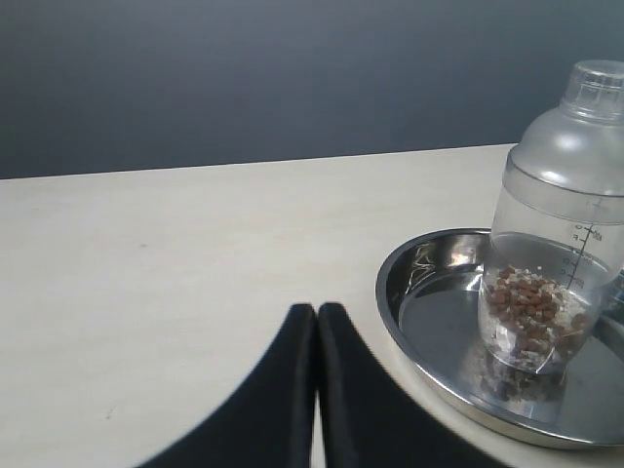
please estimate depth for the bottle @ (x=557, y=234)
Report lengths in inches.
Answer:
11.8
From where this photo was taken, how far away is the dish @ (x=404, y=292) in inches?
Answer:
16.9
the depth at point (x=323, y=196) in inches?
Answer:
24.4
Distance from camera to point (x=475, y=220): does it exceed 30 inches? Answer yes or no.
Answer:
no
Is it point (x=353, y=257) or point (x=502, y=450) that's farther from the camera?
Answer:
point (x=353, y=257)
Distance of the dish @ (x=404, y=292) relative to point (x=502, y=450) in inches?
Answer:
5.9
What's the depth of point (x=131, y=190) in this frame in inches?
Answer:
24.2
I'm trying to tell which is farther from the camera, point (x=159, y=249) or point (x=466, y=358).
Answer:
point (x=159, y=249)
